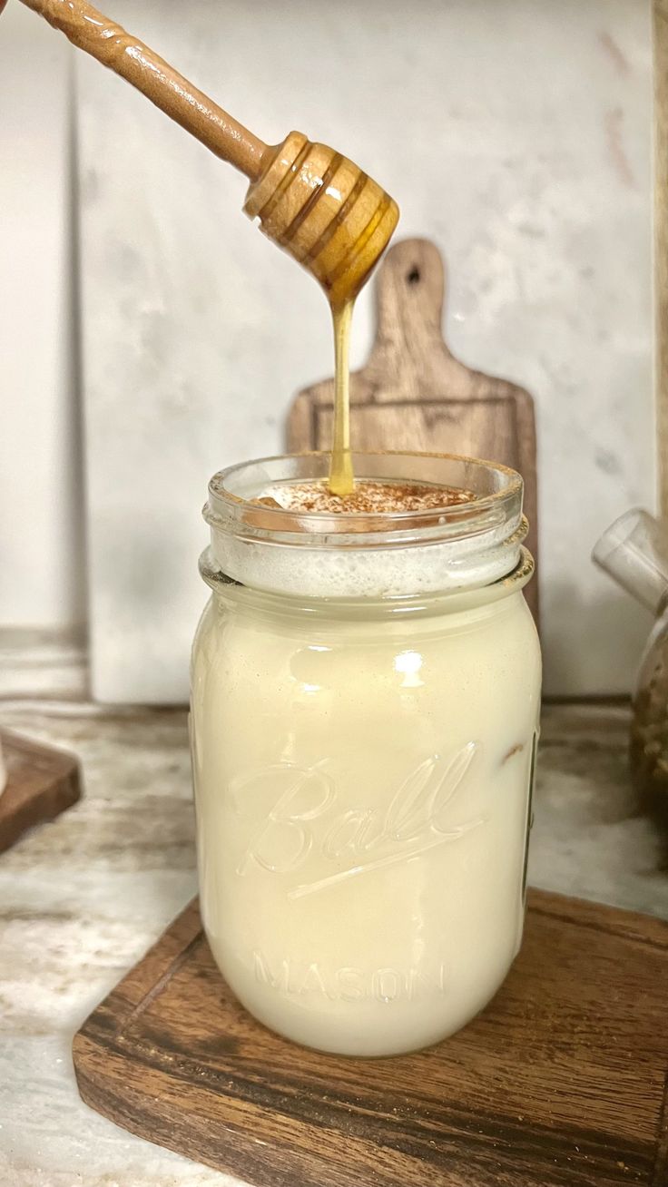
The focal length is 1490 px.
Q1. Where along the depth axis is the honey drip at x=340, y=404, counting from the camera in mm? Answer in a sentence.
A1. It's roughly 355mm from the lens.

Q2. Less than 200mm between the lens and the glass jar at x=367, y=752? Answer yes or no.
A2. no

Q3. Tell me the distance from the viewpoint to the jar rim at x=363, y=533. Answer in mm. Answer in a sentence.
A3. I'd say 319mm.

Q4. What's the distance to pixel x=571, y=349 from the camera position in mm? Tell me briefly.
A4. Depth: 510mm.

Q5. Guess how far pixel x=156, y=811 is from the lens. Answer in mm. Tell me briefly.
A5. About 474mm.

